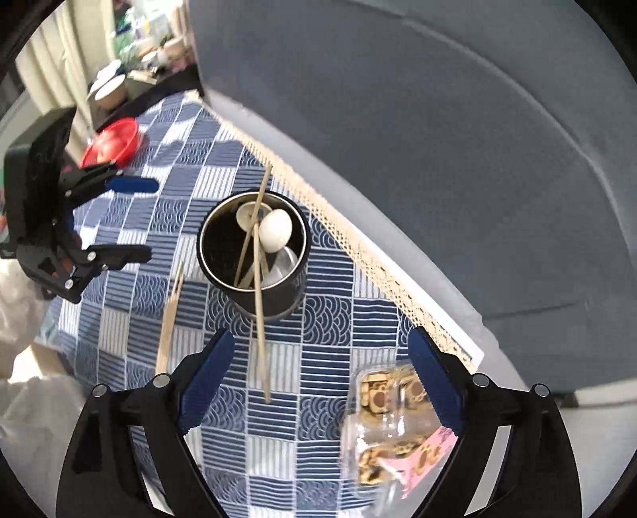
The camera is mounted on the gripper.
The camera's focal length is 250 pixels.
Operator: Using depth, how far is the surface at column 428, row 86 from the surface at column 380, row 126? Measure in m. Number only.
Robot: 0.097
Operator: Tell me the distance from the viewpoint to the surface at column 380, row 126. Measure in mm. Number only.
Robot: 273
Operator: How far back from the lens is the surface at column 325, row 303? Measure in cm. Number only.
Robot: 35.6
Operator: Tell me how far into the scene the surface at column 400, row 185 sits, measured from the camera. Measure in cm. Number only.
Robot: 32.5
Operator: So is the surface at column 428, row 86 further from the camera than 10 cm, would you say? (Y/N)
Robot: Y.
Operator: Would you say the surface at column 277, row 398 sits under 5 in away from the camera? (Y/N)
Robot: N.
